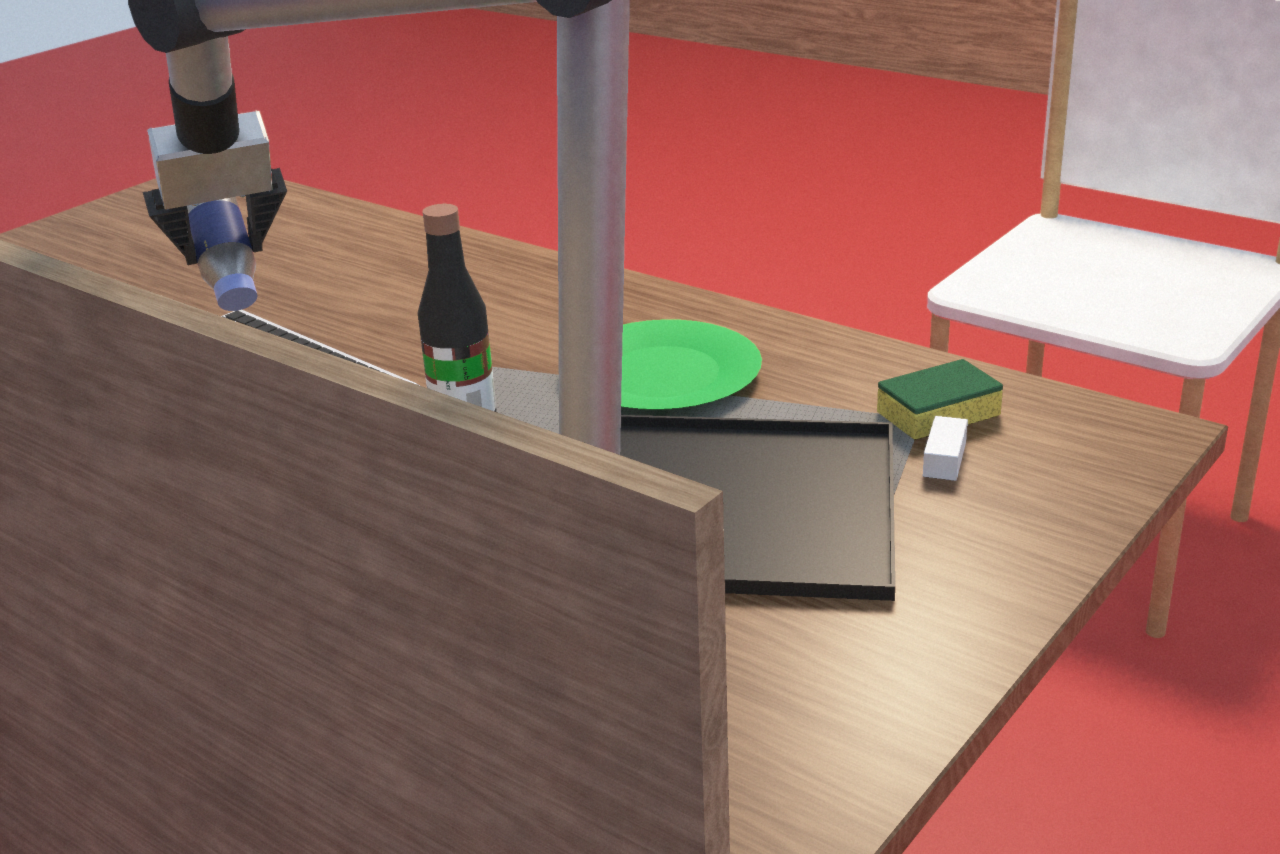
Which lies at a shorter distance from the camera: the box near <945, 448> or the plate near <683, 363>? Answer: the box
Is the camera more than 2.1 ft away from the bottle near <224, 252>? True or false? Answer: true
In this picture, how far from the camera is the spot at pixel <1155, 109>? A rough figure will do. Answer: about 7 ft
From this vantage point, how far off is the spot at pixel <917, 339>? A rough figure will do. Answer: about 10 ft
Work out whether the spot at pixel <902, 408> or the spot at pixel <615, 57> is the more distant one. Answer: the spot at pixel <902, 408>
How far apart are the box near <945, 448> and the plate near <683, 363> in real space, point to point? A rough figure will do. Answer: about 1 ft
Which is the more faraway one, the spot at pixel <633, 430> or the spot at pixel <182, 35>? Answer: the spot at pixel <633, 430>
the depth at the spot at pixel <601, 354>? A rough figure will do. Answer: about 3 ft
